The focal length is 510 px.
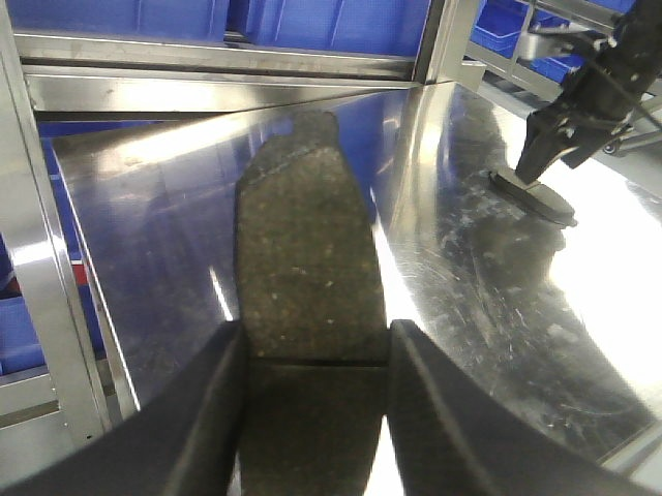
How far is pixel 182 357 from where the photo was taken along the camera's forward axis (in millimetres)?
358

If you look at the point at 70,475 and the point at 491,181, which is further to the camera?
the point at 491,181

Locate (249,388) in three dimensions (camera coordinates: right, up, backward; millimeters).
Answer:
(-15, -35, -110)

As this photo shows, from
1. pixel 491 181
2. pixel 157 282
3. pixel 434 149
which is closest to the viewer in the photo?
pixel 157 282

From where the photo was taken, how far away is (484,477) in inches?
2.38

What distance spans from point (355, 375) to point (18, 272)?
0.622 meters

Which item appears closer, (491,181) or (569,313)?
(569,313)

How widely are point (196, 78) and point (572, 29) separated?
42.0 cm

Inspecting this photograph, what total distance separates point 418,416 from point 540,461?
0.026m

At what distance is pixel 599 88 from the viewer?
477mm

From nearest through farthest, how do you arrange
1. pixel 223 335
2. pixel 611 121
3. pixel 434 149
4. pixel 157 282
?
pixel 223 335 → pixel 157 282 → pixel 611 121 → pixel 434 149

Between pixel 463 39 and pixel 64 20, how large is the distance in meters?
0.563

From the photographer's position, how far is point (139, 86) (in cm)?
58.5

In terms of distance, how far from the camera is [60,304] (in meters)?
0.671

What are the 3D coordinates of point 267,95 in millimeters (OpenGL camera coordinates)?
(-68, 174, -682)

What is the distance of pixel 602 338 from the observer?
414 millimetres

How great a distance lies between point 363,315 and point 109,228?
0.399 m

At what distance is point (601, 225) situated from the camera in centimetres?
54.7

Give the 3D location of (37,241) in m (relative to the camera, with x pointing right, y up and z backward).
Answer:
(-0.331, -0.018, -0.608)

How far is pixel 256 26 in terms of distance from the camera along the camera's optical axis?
732mm

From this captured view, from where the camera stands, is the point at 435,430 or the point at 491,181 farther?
the point at 491,181

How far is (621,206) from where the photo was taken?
0.585 meters

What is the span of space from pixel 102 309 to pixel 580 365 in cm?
36.5
